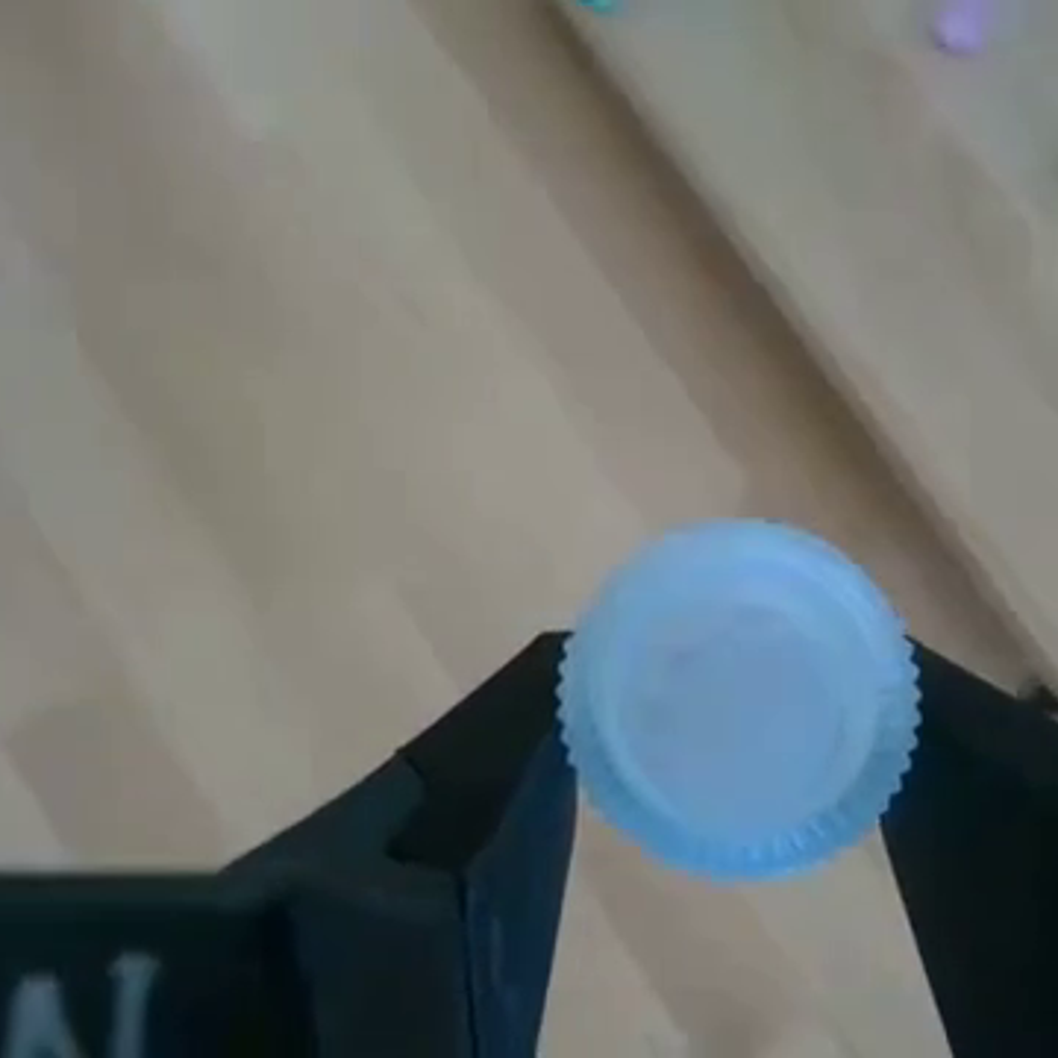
Check whether the width of the white ribbed cap is under 6cm. Answer yes or no.
Yes.
